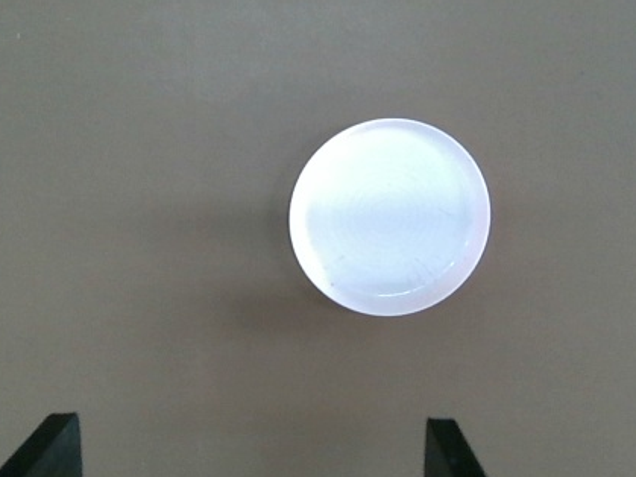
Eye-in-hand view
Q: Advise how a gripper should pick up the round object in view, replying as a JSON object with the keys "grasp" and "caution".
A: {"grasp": "pinch it by the rim", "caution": "use gentle force, as the smooth surface may slip"}
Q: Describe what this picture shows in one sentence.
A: A shiny white round dish or plate sits on a plain grey-brown surface, with two dark gripper fingertips visible at the bottom edge.
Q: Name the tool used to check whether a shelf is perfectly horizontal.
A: A spirit level
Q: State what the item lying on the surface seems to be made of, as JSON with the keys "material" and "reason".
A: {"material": "probably plastic or glazed ceramic", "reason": "it looks smooth and glossy"}
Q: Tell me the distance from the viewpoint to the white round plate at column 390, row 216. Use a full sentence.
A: The camera is separated from the white round plate at column 390, row 216 by 21.8 in.
